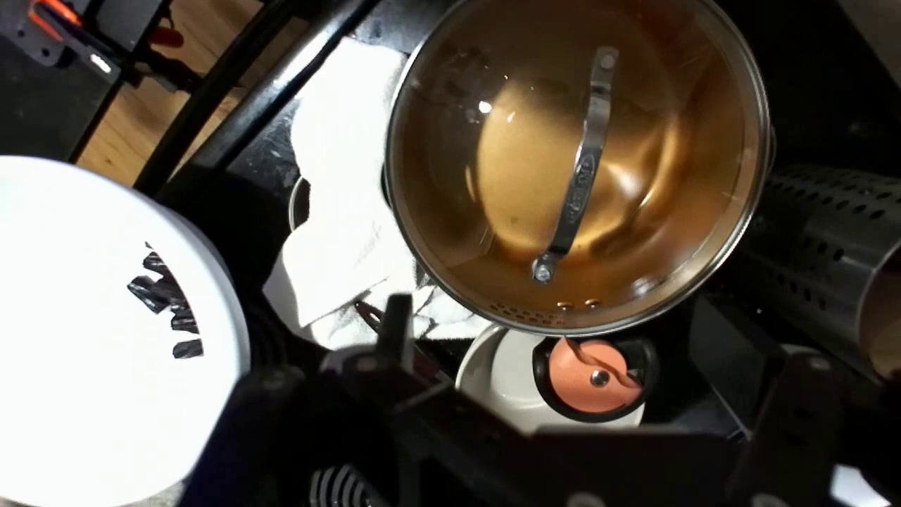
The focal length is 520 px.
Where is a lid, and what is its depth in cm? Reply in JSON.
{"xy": [581, 177], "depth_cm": 26.0}
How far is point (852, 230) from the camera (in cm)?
29.2
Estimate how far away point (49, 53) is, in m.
0.486
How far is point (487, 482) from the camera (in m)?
0.077
